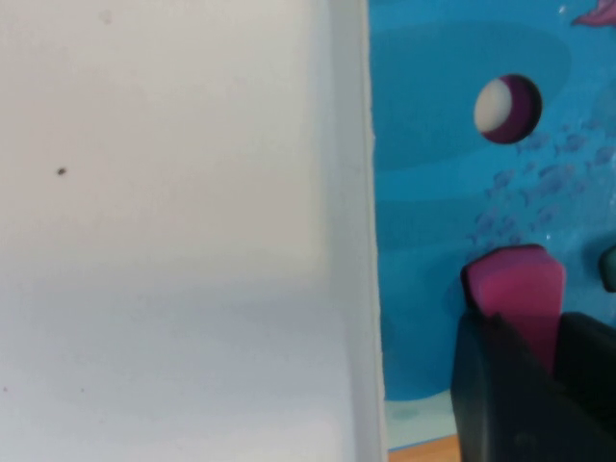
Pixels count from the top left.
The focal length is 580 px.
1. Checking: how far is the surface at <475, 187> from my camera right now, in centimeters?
Estimated at 11.3 cm.
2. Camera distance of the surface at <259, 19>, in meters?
Depth: 0.103 m.
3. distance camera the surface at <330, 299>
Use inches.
Approximately 4.8 in.
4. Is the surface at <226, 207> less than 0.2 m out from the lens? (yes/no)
yes
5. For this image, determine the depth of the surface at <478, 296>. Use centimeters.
Roughly 11.0 cm.
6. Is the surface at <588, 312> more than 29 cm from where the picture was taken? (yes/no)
no
